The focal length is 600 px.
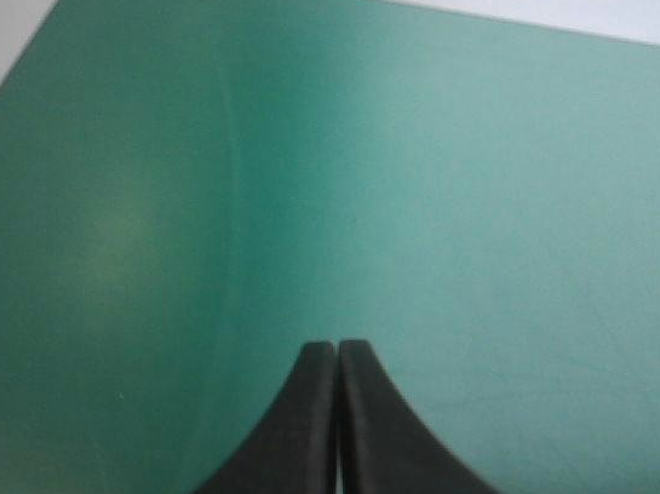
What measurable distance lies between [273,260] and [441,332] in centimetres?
11.0

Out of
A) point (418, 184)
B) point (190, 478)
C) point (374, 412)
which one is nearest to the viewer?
point (374, 412)

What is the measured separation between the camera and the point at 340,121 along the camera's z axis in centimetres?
43.9

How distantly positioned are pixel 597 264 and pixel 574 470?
13.6 cm

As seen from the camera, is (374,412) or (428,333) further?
(428,333)

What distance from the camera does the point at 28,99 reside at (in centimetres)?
41.9

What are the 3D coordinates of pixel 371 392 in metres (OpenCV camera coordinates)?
(0.006, 0.023, 0.095)

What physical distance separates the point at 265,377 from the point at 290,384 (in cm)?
23.9

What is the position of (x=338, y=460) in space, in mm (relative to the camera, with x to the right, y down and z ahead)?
(2, 40, 115)

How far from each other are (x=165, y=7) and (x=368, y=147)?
8.42 inches

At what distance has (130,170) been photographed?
395 millimetres

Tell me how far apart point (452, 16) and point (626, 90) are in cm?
15.7

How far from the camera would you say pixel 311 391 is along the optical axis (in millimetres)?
95

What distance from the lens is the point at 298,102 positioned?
445 mm

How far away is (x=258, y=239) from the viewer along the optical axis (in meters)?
0.377

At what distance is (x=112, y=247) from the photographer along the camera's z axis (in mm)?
363

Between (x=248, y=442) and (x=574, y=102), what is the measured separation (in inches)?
18.28

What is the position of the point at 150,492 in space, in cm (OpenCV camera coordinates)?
(-8.6, 11.8, 29.6)

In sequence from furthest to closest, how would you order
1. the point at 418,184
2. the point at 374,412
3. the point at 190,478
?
1. the point at 418,184
2. the point at 190,478
3. the point at 374,412

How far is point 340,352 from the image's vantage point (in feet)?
0.363

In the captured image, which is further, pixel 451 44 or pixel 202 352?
pixel 451 44

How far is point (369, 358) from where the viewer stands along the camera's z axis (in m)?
0.108

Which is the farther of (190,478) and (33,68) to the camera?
(33,68)
